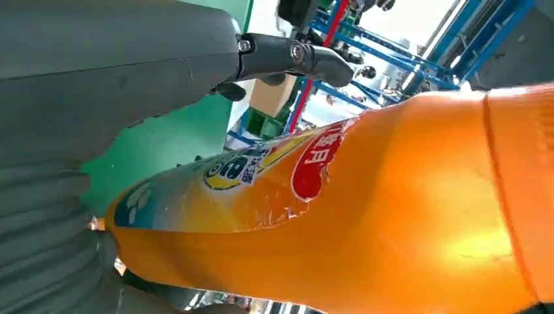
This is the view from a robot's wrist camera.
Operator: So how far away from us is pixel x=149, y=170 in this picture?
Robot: 61.7 cm
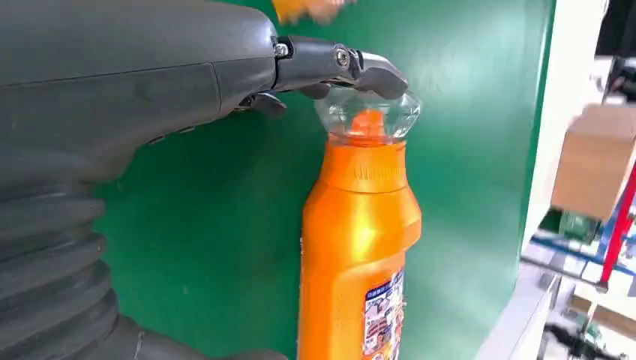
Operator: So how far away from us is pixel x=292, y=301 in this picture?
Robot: 24.8 cm
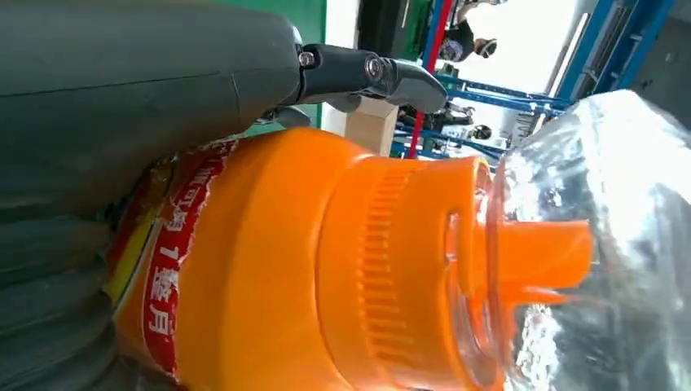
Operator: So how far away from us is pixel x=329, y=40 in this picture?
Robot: 80.0 cm
